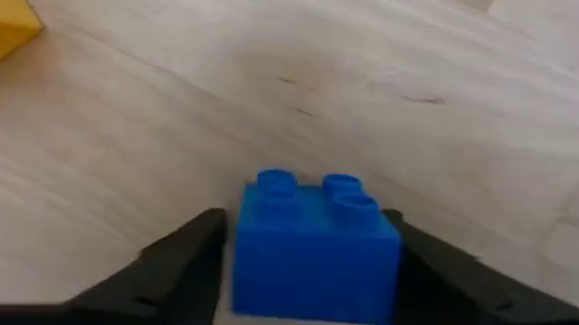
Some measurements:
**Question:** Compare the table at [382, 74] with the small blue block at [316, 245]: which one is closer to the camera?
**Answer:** small blue block

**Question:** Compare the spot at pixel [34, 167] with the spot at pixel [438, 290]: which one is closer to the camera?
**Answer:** spot at pixel [438, 290]

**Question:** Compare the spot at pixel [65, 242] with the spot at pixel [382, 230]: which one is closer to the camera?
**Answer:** spot at pixel [382, 230]

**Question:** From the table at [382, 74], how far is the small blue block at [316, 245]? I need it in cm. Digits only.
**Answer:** 4.5

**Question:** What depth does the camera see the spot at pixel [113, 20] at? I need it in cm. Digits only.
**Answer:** 9.0

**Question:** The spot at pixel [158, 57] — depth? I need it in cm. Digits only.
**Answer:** 9.3

